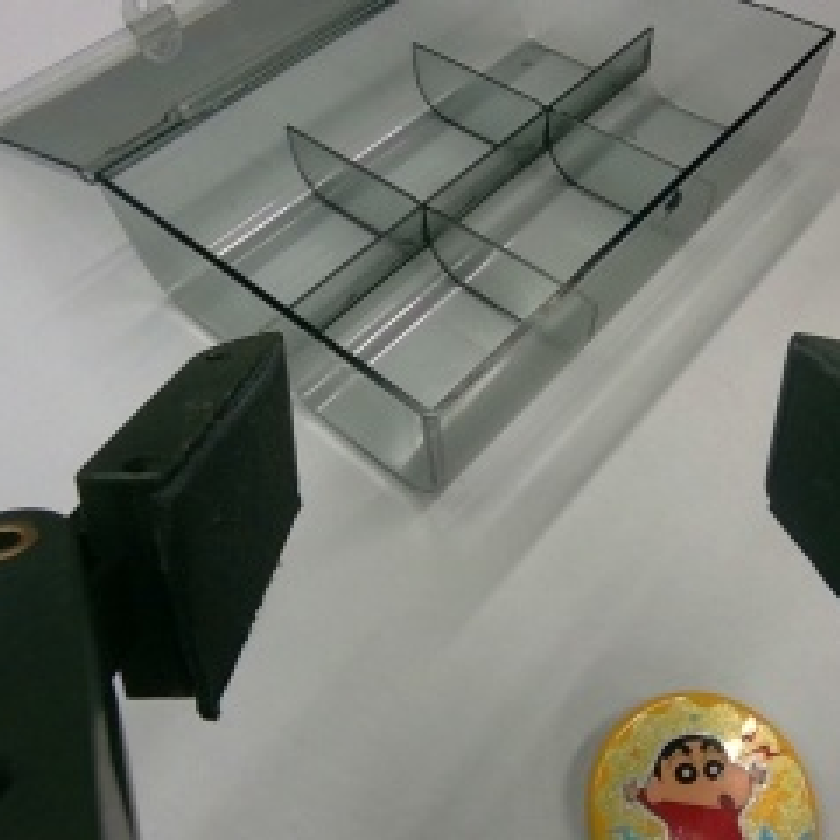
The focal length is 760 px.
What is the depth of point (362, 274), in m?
0.215
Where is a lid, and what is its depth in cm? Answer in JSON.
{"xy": [197, 50], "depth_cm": 31.0}
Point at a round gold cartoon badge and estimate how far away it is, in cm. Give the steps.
Pixel: (698, 771)
Edges: (596, 766), (799, 766)
Size in the image = 799 - 596 = 203 px
Real size ≈ 4.0 cm
Depth = focal length · real size / size in the image = 760 · 4.0 / 203 = 15.0 cm
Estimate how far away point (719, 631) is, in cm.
17.4
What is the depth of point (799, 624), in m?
0.175
